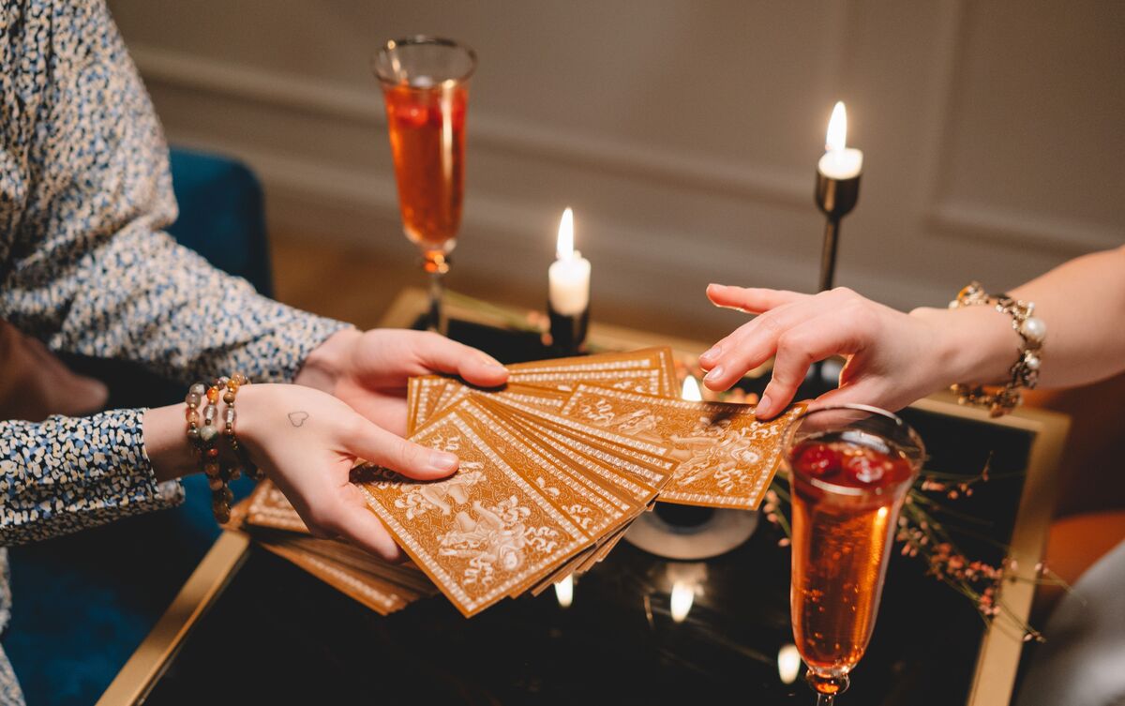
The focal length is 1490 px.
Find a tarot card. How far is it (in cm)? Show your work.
Position in the image: (696, 443)
Endpoints: (572, 398), (774, 470)
Size in pixels = sqrt((774 - 572)**2 + (470 - 398)**2) = 214 px
True size ~ 11.3 cm
Distance from the camera = focal length * true size / size in pixels = 1490 * 11.3 / 214 = 78.7 cm
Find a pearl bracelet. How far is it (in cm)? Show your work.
Position in the image: (1022, 363)
Endpoints: (1005, 413), (1006, 294)
Size in pixels = sqrt((1006 - 1005)**2 + (413 - 294)**2) = 119 px
True size ~ 6.9 cm
Distance from the camera = focal length * true size / size in pixels = 1490 * 6.9 / 119 = 86.4 cm
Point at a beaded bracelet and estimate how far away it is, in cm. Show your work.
Position in the image: (212, 436)
Endpoints: (213, 383), (226, 521)
Size in pixels = sqrt((226 - 213)**2 + (521 - 383)**2) = 139 px
True size ~ 7.5 cm
Distance from the camera = focal length * true size / size in pixels = 1490 * 7.5 / 139 = 80.4 cm
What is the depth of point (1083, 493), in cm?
103.1
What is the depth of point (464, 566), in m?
0.73
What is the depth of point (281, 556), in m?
0.85
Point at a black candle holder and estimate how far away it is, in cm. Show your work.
Position in the image: (833, 212)
Endpoints: (823, 290), (838, 179)
Size in pixels = sqrt((838 - 823)**2 + (290 - 179)**2) = 112 px
True size ~ 6.9 cm
Distance from the camera = focal length * true size / size in pixels = 1490 * 6.9 / 112 = 91.8 cm
